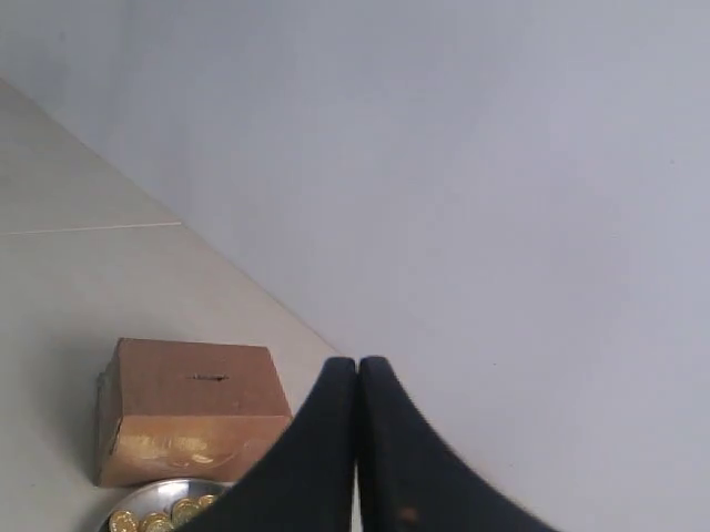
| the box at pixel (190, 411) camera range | 60.2 cm |
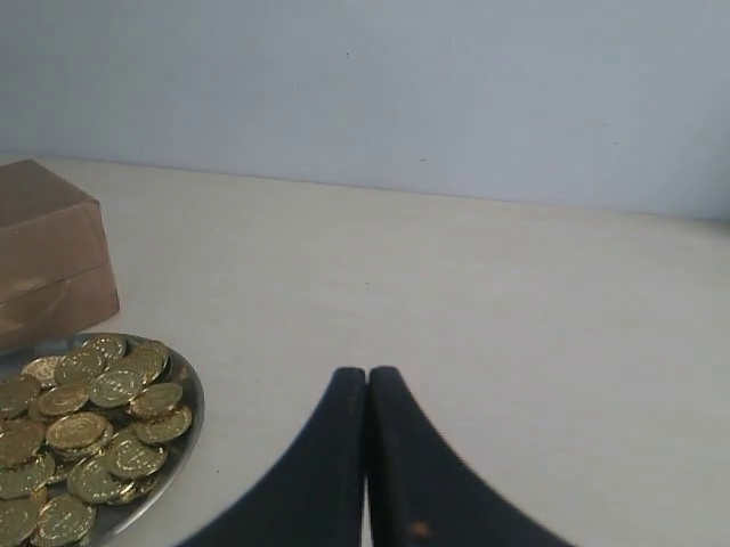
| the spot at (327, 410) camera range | 9.4 cm |
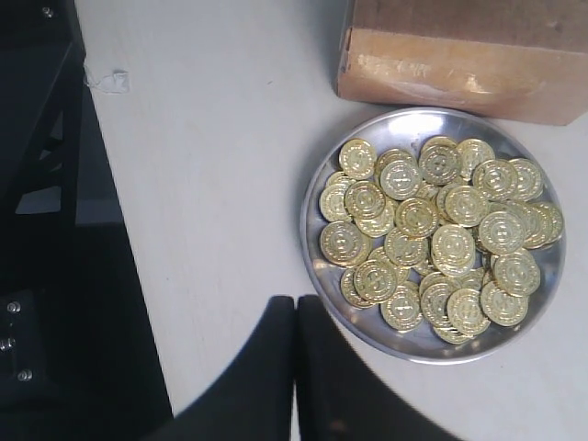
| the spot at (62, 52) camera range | 40.3 cm |
